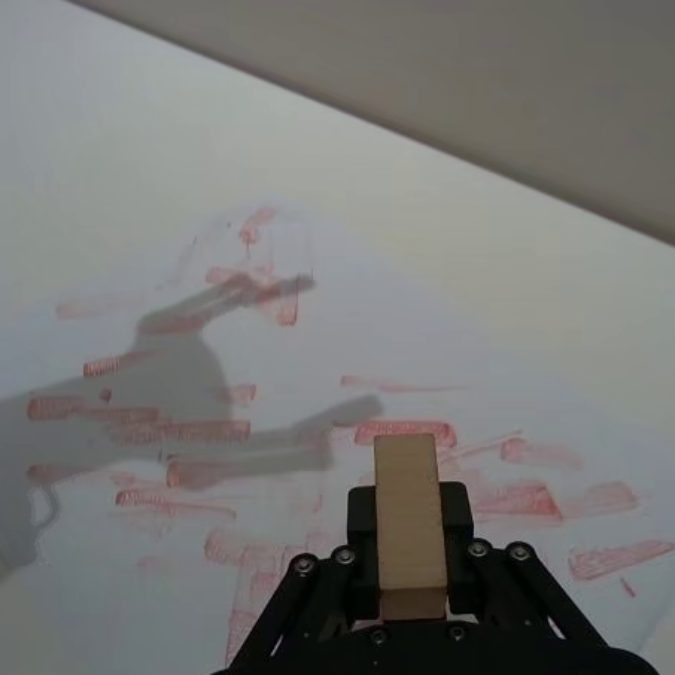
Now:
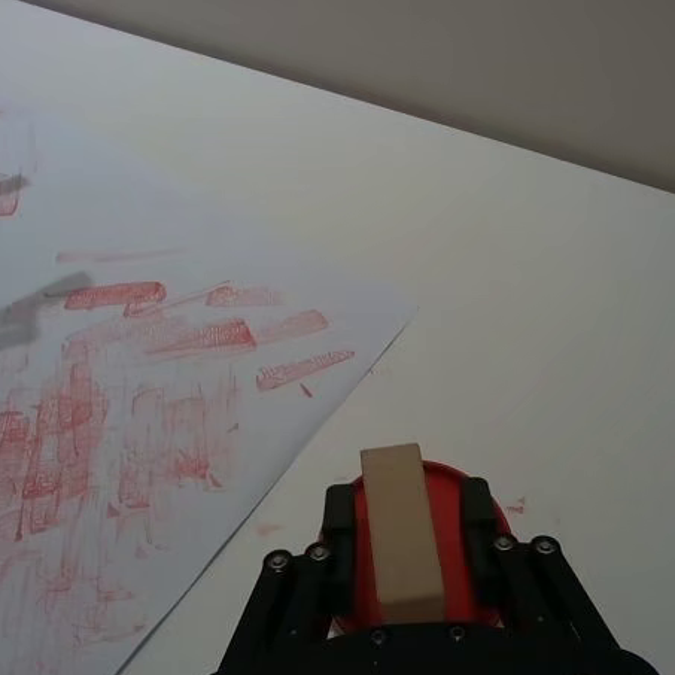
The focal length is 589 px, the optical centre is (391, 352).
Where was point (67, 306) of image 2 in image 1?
[357, 440]
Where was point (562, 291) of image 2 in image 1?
out of view
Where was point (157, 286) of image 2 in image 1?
[446, 429]
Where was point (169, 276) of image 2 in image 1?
[459, 421]
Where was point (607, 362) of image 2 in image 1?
out of view
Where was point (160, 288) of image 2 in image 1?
[450, 431]
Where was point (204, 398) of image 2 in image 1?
hidden
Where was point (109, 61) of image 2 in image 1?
[375, 168]
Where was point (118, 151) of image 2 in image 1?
[391, 264]
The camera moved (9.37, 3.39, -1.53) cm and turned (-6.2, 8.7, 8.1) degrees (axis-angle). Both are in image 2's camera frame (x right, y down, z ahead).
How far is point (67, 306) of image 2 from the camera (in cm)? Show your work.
In image 1: (357, 440)
Lens distortion: small
With the camera's turn undone = (357, 440) rotated by (6.2, -8.7, -8.1) degrees = (275, 387)
Parallax in x = 275 - 67 = 208 px
Pixels from centre = 275 - 391 = -116 px
Depth = (focal length · move right - pixels from centre · move ahead) / parallax = (589 · 9.37 - (-116) · (-1.53)) / 208 = (5518.93 - 177.48) / 208 = 5341.45 / 208 = 25.7 cm
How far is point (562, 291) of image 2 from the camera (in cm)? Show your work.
In image 1: out of view, so can't triangulate
Depth ≈ 28.0 cm
